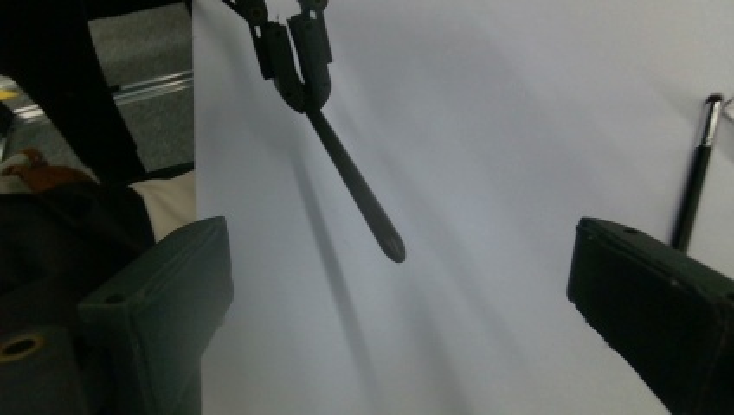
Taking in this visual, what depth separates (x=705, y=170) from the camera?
208 millimetres

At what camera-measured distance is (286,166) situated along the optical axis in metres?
0.228

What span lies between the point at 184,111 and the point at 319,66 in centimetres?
111.2

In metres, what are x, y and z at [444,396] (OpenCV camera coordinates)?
(0.033, 0.082, 0.161)

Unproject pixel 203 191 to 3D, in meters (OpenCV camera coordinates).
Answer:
(-0.096, -0.009, 0.222)

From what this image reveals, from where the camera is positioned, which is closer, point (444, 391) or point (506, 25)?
point (444, 391)

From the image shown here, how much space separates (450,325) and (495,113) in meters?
0.141

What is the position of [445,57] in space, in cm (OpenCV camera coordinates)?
(5.8, -10.8, 27.2)

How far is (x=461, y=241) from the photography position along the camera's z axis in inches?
7.81

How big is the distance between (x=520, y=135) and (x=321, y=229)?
135mm

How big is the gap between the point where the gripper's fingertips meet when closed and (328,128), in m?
0.074

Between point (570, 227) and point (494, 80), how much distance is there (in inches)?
4.58

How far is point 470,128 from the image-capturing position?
23.7 cm

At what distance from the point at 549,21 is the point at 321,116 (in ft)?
0.730

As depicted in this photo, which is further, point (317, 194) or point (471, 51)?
point (471, 51)

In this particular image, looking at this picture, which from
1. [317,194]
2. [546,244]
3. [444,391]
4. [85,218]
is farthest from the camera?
[85,218]

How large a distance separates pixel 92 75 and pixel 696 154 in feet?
1.606

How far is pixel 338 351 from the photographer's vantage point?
173 millimetres

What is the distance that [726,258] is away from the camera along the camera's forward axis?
187mm

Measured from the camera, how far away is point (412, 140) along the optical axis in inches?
9.21

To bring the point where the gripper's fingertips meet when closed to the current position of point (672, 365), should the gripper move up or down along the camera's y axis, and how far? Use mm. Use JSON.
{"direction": "down", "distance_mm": 22}

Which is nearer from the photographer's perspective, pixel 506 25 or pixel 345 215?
pixel 345 215

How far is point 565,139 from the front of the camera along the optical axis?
230 mm

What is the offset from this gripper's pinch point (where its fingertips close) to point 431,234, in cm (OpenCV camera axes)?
(2.6, 0.8, 8.9)

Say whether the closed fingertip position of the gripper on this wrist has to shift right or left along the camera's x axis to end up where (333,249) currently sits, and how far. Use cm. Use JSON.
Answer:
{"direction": "left", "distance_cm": 2.6}

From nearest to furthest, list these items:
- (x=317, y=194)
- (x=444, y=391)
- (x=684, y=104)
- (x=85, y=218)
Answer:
(x=444, y=391) → (x=317, y=194) → (x=684, y=104) → (x=85, y=218)

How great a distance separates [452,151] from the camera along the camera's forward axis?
22.8 cm
